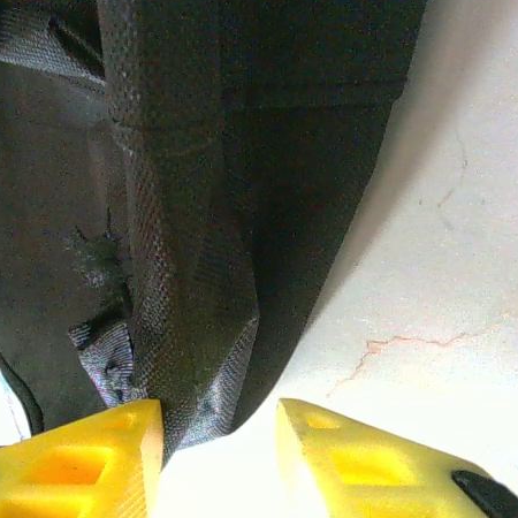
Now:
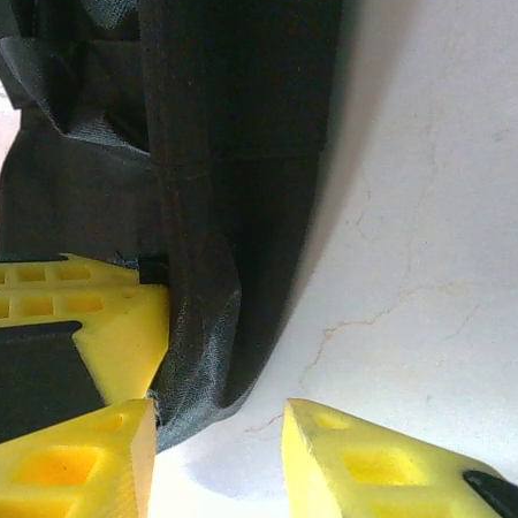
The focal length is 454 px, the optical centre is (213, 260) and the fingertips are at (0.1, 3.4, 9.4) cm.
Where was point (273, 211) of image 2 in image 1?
[314, 184]
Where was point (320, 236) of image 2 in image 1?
[375, 217]
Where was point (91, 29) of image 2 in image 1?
out of view
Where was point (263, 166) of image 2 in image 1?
[304, 116]
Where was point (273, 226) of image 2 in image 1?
[312, 205]
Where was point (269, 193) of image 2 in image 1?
[311, 160]
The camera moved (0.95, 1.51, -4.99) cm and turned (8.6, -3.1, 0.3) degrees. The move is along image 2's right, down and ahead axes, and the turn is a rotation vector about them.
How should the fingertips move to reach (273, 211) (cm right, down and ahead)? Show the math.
Match in image 1: (314, 184)
Lens distortion: small
With the camera's turn undone = (314, 184) rotated by (-8.6, 3.1, -0.3) degrees = (338, 252)
Disparity in x = 338 - 273 = 65 px
Pixels from centre = 338 - 213 = 125 px
Depth = (focal length * move right - pixels from centre * move ahead) / disparity = (454 * 0.95 - 125 * (-4.99)) / 65 = (431.3 - (-623.75)) / 65 = 1055.05 / 65 = 16.2 cm
Right of the camera = (x - centre x) * depth / focal length = (273 - 213) * 16.2 / 454 = 2.1 cm
Down from the camera = (y - centre y) * depth / focal length = (211 - 260) * 16.2 / 454 = -1.7 cm
Offset = (right, down, depth) - fingertips = (2.1, -1.7, 16.2) - (0.1, 3.4, 9.4) = (2.0, -5.1, 6.8) cm
Is that point where the fingertips would close? no
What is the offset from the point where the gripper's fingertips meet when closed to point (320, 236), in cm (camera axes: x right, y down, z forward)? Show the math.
Match in image 1: (375, 217)
Lens distortion: small
With the camera's turn undone = (375, 217) rotated by (-8.6, 3.1, -0.3) degrees = (403, 284)
Disparity in x = 403 - 320 = 83 px
Pixels from centre = 403 - 213 = 190 px
Depth = (focal length * move right - pixels from centre * move ahead) / disparity = (454 * 0.95 - 190 * (-4.99)) / 83 = (431.3 - (-948.1)) / 83 = 1379.4 / 83 = 16.6 cm
Right of the camera = (x - centre x) * depth / focal length = (320 - 213) * 16.6 / 454 = 3.9 cm
Down from the camera = (y - centre y) * depth / focal length = (236 - 260) * 16.6 / 454 = -0.9 cm
Offset = (right, down, depth) - fingertips = (3.9, -0.9, 16.6) - (0.1, 3.4, 9.4) = (3.8, -4.3, 7.2) cm
Is that point where the fingertips would close? no
